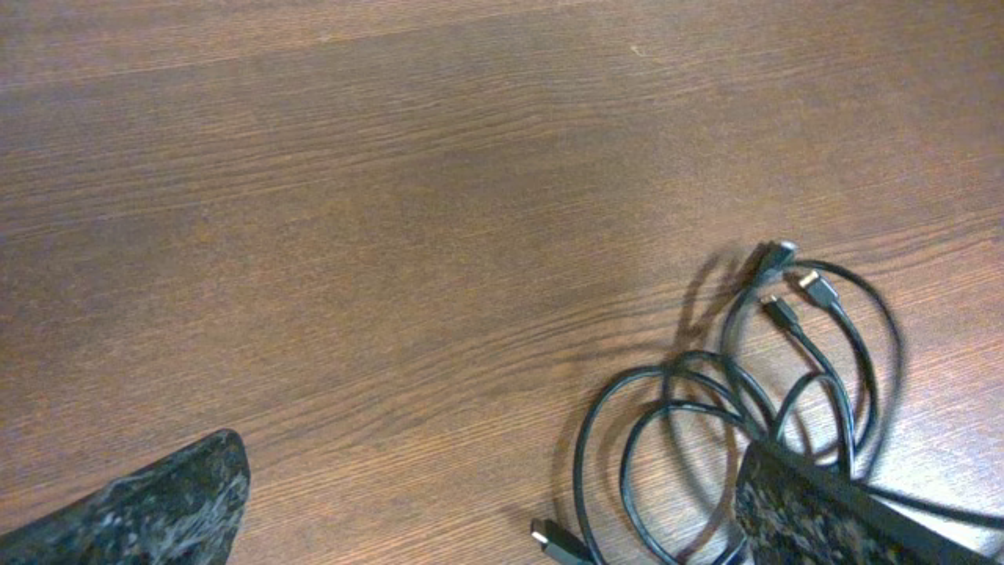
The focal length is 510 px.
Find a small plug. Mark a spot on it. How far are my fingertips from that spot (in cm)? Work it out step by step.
Where the fingertips would meet: pixel (498, 463), depth ≈ 9.5 cm
Small plug: pixel (813, 283), depth ≈ 36.2 cm
Forward = object depth - fingertip depth = 36.2 - 9.5 = 26.7 cm
Right of the fingertips ≈ 22.3 cm
Down from the fingertips ≈ -3.4 cm
Total distance = √(forward² + right² + down²) = √(26.7² + 22.3² + (-3.4)²) = 35.0 cm
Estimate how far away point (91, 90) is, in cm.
33.3
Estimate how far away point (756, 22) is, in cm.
42.9
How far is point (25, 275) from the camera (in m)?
0.297
